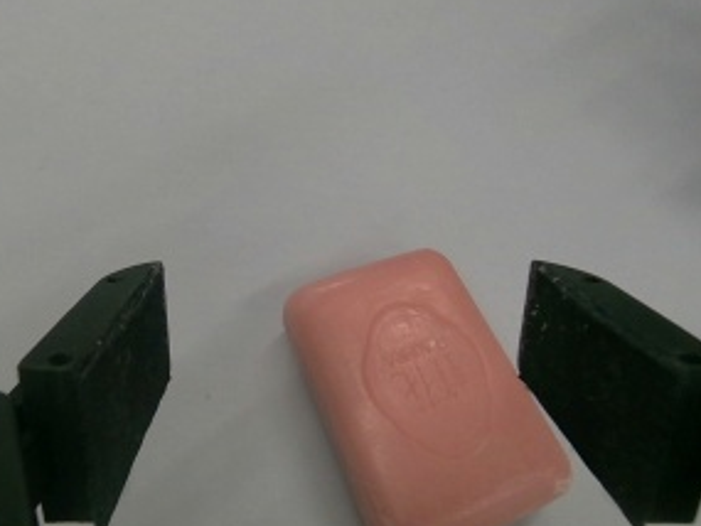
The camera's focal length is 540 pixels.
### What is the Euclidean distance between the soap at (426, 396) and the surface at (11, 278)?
5.5 inches

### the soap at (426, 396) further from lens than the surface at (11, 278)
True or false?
false

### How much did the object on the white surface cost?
Can't tell from the photo

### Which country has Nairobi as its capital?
Kenya

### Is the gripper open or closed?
Open

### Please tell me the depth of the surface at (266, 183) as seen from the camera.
7.9 inches

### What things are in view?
A pink bar of soap, two black gripper fingers, a whitish surface

